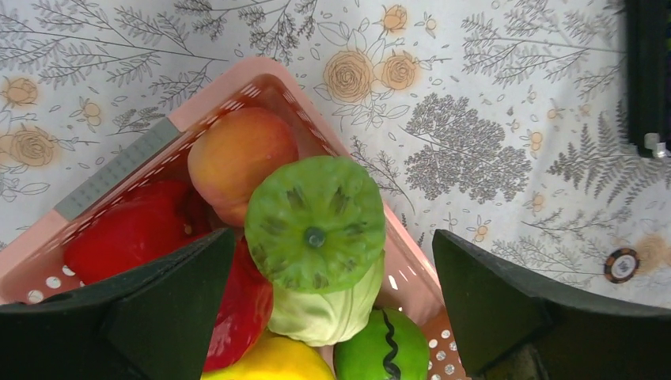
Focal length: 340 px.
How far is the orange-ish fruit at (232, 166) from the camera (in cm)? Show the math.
Physical size ~ 6.6 cm
Endpoints: (205, 200), (275, 115)
Size in pixels = sqrt((275 - 205)**2 + (200 - 115)**2) = 110 px
Depth = focal length * physical size / size in pixels = 340 * 6.6 / 110 = 20.4 cm
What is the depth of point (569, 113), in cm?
30.2
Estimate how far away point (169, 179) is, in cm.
24.6
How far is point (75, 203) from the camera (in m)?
0.181
